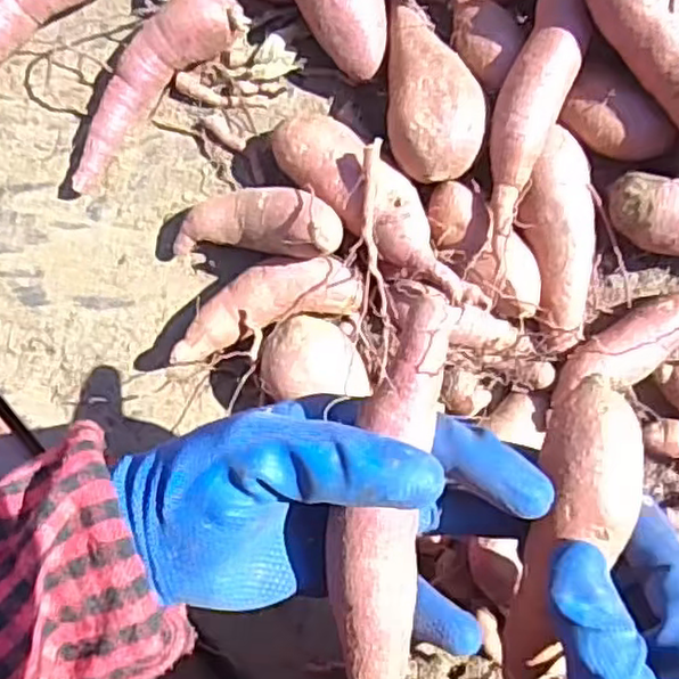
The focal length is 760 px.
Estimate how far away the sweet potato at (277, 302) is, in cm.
41.5
